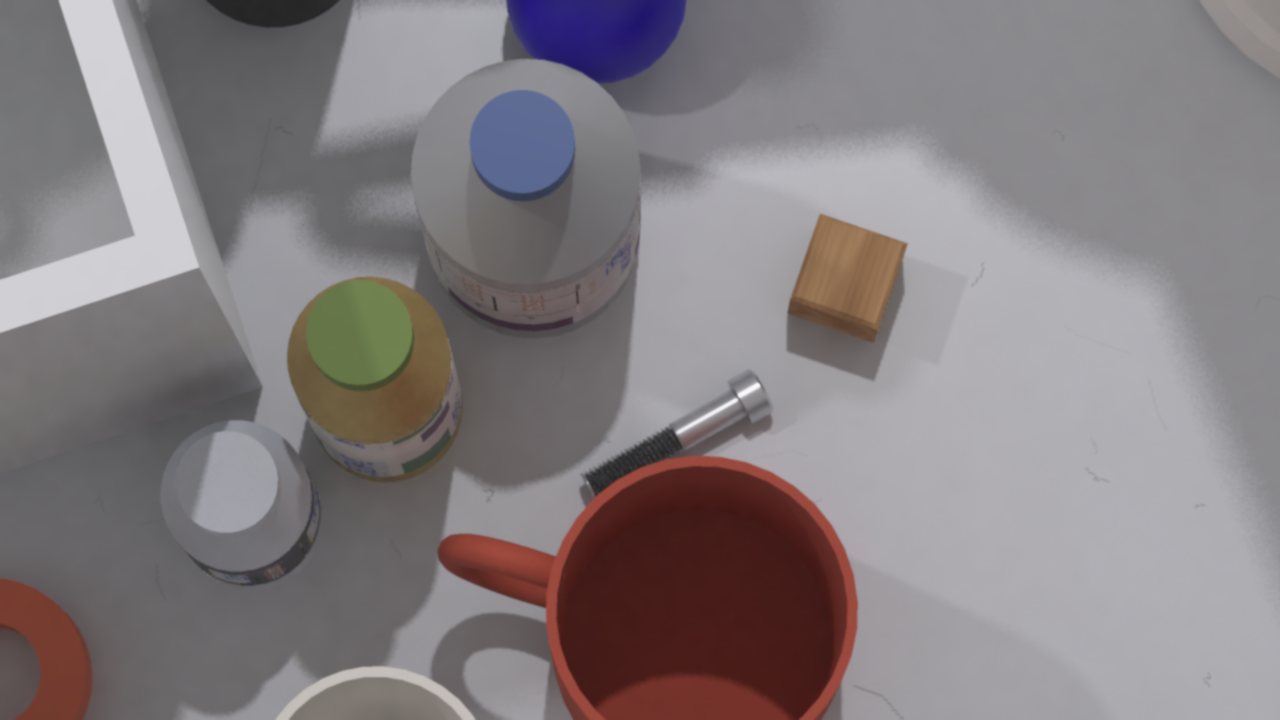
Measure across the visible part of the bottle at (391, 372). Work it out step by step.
True size ≈ 4.6 cm
Opposite edges: (303, 410), (449, 348)
Size in pixels = √((449 − 303)² + (410 − 348)²) = 159 px
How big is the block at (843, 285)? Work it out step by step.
True size ≈ 3.3 cm
Opposite edges: (829, 327), (863, 228)
Size in pixels = √((863 − 829)² + (327 − 228)²) = 105 px
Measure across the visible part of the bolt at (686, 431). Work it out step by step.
True size ≈ 6.3 cm
Opposite edges: (587, 486), (764, 388)
Size in pixels = √((764 − 587)² + (486 − 388)²) = 202 px
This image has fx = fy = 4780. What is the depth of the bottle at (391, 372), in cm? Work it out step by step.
Depth = focal length × true size ÷ size in pixels = 4780 × 4.6 ÷ 159 = 138.3 cm
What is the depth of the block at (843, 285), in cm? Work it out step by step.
Depth = focal length × true size ÷ size in pixels = 4780 × 3.3 ÷ 105 = 150.2 cm
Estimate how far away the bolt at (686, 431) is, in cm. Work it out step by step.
Depth = focal length × true size ÷ size in pixels = 4780 × 6.3 ÷ 202 = 149.1 cm
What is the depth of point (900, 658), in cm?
148.7
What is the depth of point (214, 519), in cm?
139.9
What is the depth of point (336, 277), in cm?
150.5
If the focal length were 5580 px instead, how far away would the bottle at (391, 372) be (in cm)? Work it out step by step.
Depth = focal length × true size ÷ size in pixels = 5580 × 4.6 ÷ 159 = 161.4 cm
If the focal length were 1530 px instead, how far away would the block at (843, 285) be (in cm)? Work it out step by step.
Depth = focal length × true size ÷ size in pixels = 1530 × 3.3 ÷ 105 = 48.1 cm
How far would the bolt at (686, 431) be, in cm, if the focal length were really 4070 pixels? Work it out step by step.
Depth = focal length × true size ÷ size in pixels = 4070 × 6.3 ÷ 202 = 126.9 cm
